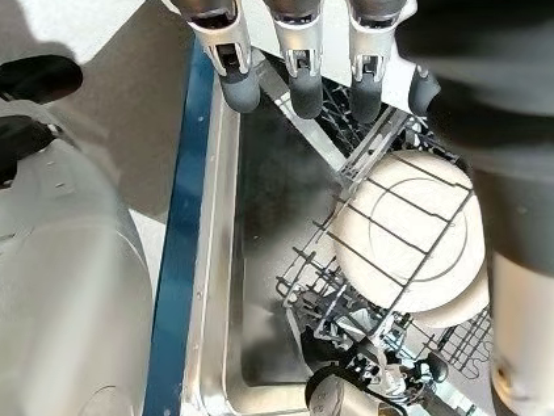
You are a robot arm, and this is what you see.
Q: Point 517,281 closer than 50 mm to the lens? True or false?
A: false
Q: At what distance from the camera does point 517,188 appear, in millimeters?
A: Roughly 60 mm from the viewpoint.
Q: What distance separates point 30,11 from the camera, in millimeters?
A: Roughly 634 mm from the viewpoint.
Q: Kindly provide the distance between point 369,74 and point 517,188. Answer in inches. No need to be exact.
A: Around 4 in.
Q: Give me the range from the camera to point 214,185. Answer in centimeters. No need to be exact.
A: That's 47 cm.
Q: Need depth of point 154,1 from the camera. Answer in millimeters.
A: The camera is 674 mm from point 154,1.
